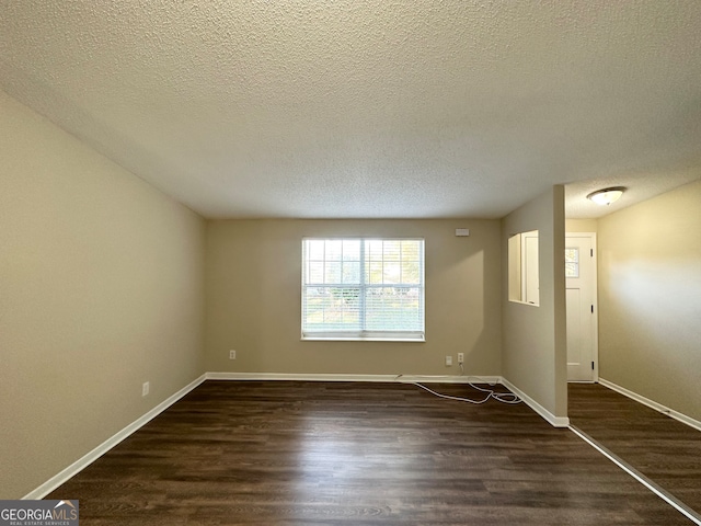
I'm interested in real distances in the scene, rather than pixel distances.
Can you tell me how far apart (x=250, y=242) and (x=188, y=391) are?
2001 mm

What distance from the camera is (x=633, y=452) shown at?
2498mm

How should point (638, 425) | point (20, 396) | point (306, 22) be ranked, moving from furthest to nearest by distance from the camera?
point (638, 425) → point (20, 396) → point (306, 22)

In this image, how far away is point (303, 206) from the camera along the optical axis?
3.64 m

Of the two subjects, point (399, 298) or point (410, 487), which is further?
point (399, 298)

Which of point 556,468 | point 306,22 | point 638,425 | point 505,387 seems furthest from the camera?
point 505,387

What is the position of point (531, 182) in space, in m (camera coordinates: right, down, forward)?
(1.65, -0.73, 2.83)

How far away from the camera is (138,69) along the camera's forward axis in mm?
1378

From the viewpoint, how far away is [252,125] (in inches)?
72.7

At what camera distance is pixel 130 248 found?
270 cm

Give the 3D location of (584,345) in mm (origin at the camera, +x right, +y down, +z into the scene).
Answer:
(3184, 1126, 4223)

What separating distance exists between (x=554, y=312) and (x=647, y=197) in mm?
1873

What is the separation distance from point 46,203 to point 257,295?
2581 mm

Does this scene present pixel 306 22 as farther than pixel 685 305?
No

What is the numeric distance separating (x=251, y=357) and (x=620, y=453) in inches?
155

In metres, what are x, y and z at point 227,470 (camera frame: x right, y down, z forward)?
(-0.88, 1.49, 2.22)

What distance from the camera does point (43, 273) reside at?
73.9 inches

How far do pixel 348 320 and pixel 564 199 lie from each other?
9.44 ft

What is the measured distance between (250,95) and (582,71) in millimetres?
1549

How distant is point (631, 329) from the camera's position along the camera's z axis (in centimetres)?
370

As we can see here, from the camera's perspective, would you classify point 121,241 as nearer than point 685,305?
Yes

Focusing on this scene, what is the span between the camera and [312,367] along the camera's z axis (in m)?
4.22

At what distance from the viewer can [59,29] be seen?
3.84 feet
